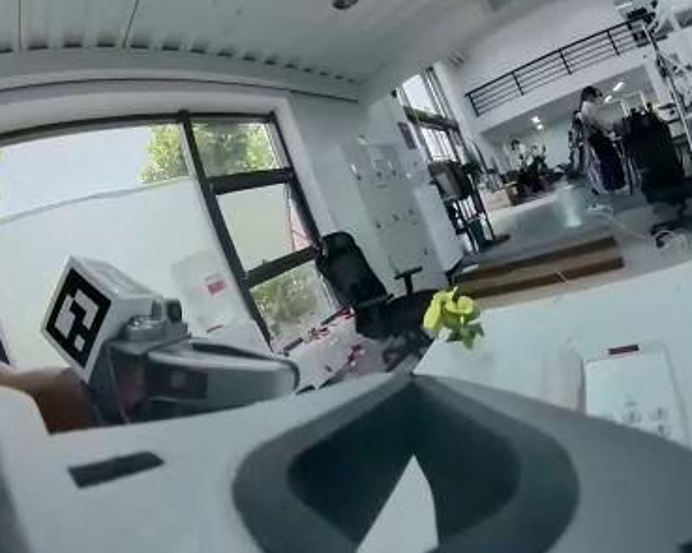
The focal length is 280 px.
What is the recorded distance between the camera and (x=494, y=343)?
55.2cm

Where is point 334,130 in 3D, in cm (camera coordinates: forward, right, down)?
(306.1, -19.0, -166.7)

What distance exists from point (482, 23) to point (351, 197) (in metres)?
2.325

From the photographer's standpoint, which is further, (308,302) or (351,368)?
(308,302)

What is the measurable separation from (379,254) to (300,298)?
95.9 centimetres

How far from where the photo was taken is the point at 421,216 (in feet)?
9.827

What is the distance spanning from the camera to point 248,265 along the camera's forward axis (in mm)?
2618

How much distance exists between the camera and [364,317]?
1.982m

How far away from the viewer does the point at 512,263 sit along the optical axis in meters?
2.496

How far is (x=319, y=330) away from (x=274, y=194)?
1425 millimetres

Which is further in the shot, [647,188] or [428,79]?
[428,79]

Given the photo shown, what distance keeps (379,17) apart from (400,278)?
2.463 metres

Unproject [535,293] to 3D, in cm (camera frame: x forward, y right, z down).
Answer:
(214.4, 165.1, 19.3)

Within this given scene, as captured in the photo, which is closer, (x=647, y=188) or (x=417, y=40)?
(x=647, y=188)

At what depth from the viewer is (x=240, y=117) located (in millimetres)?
2619

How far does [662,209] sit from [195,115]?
183.77 inches

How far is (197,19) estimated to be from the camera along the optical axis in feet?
5.079

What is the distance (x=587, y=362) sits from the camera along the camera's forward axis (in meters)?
0.271

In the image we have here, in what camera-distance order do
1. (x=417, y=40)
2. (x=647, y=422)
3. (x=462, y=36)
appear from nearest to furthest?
(x=647, y=422)
(x=462, y=36)
(x=417, y=40)

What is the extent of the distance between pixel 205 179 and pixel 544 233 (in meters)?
3.553

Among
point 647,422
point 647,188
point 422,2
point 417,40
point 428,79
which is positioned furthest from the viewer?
point 428,79

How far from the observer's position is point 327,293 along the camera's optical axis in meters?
3.162

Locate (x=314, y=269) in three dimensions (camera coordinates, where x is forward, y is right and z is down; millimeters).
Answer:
(3089, -339, -77)
